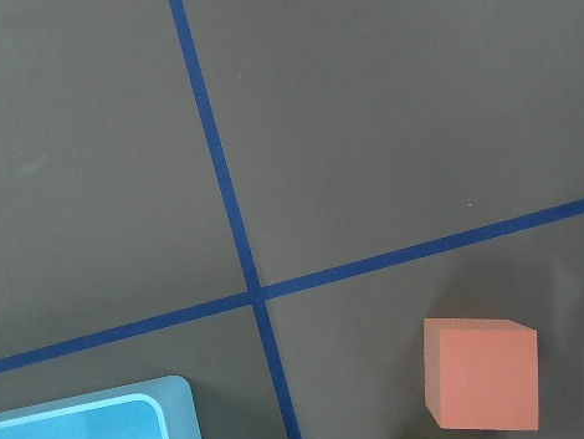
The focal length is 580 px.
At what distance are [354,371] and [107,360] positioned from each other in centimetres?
18.6

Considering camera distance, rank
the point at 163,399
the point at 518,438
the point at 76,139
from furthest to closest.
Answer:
1. the point at 76,139
2. the point at 518,438
3. the point at 163,399

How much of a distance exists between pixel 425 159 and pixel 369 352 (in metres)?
0.147

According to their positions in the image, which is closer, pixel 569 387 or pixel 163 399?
pixel 163 399

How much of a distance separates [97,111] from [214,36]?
0.346 feet

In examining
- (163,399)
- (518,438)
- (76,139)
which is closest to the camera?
(163,399)

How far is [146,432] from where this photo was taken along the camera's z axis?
0.418 meters

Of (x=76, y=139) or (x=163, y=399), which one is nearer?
(x=163, y=399)

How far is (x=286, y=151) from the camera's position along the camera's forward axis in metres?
0.432

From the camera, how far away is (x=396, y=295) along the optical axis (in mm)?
424

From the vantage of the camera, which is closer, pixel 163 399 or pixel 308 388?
pixel 163 399

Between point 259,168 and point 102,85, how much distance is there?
0.137 metres

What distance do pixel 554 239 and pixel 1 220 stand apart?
414mm

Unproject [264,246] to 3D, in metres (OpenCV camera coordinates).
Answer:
(-0.021, 0.020, 0.430)

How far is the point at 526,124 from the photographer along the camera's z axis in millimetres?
425

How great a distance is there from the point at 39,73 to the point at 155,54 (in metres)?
0.093

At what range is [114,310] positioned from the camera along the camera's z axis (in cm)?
43.3

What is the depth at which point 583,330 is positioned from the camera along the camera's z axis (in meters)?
0.416

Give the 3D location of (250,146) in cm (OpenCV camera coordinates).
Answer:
(-3.1, -5.5, 43.4)

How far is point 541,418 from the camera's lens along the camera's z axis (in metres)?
0.415

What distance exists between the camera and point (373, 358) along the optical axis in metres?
0.422

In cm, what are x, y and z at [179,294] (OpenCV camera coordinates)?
(-8.5, 5.6, 43.1)

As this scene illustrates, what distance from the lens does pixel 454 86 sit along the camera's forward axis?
1.406 ft
